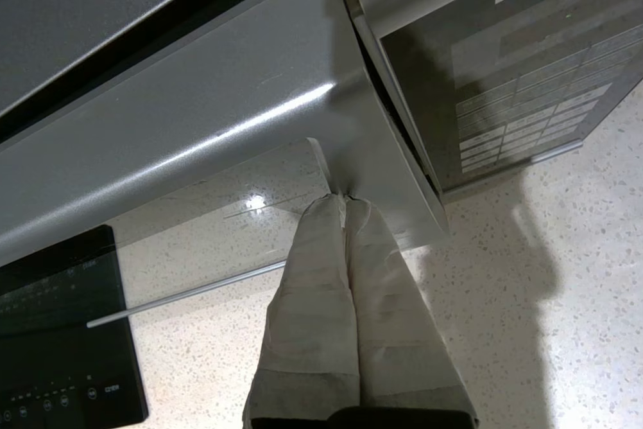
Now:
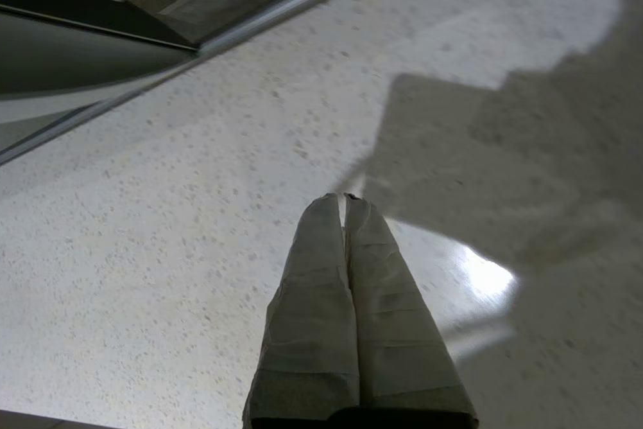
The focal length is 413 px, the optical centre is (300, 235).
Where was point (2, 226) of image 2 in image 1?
[192, 326]
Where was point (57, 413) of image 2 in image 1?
out of view
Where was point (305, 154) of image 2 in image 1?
[489, 247]
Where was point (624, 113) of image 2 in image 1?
out of view
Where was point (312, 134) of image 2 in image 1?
[493, 236]
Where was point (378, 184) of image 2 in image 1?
[540, 259]
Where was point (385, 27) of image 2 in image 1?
[534, 181]
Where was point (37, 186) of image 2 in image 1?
[243, 289]
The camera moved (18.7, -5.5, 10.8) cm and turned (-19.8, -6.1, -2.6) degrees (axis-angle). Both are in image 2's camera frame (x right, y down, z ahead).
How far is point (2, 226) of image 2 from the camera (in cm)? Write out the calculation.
Same point in image 1: (192, 326)
Lens distortion: small
Without the rotation = (192, 326) rotated by (19.8, 6.1, 2.6) degrees = (239, 177)
Disparity in x = 239 - 2 = 237 px
Pixels from centre = 239 - 300 = -61 px
Depth = (focal length * move right - pixels from centre * move ahead) / disparity = (413 * 18.7 - (-61) * 10.8) / 237 = (7723.1 - (-658.8)) / 237 = 8381.9 / 237 = 35.4 cm
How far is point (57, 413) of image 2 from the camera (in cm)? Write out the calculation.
Same point in image 1: out of view, so can't triangulate
Estimated depth ≈ 38.6 cm
